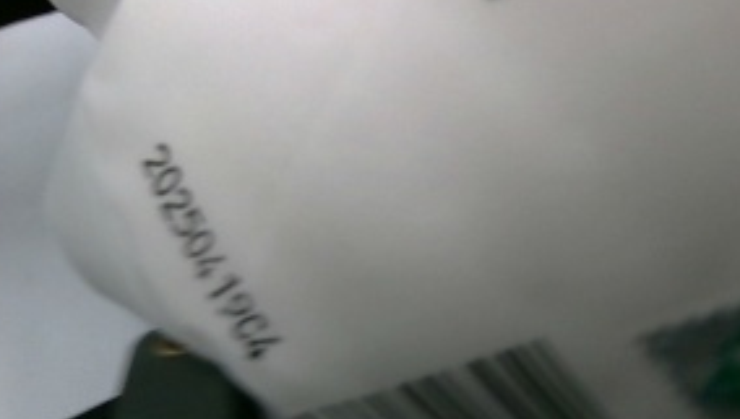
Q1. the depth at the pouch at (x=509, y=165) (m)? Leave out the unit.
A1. 0.05

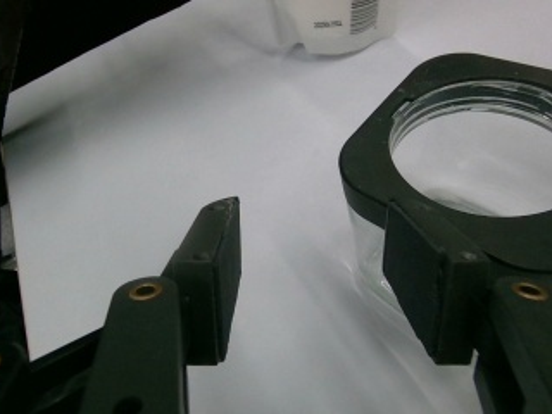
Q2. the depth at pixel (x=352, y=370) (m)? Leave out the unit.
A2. 0.16

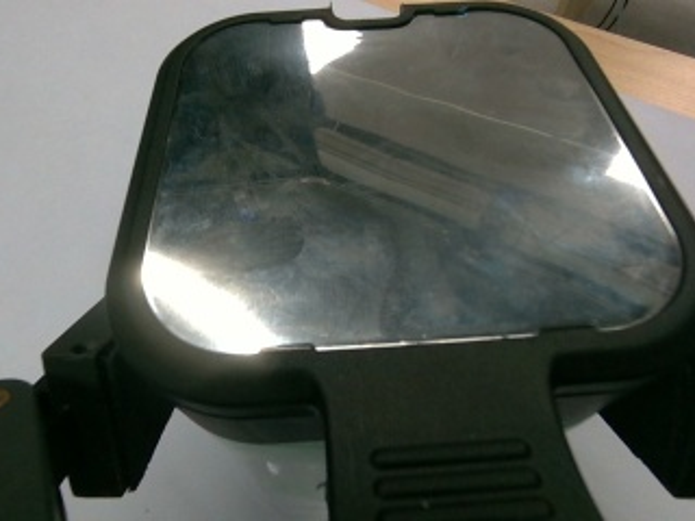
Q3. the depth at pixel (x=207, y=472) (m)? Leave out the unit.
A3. 0.13

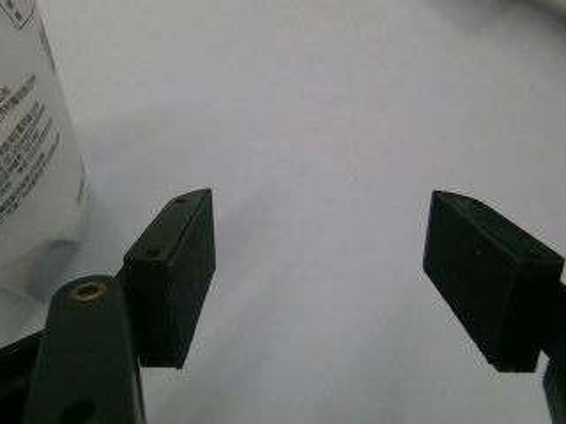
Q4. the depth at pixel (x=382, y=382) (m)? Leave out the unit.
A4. 0.17

